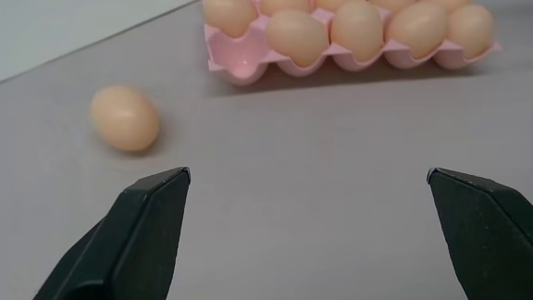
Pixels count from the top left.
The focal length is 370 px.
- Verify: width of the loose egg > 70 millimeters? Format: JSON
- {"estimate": false}
